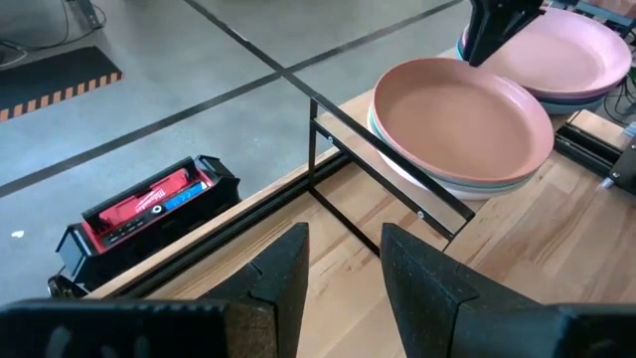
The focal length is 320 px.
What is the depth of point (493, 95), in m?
0.378
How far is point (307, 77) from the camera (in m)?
2.282
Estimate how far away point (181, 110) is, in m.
1.937
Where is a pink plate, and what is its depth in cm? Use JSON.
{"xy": [462, 120], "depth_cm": 36.2}
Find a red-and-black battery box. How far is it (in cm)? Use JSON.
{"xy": [157, 210], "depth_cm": 98.3}
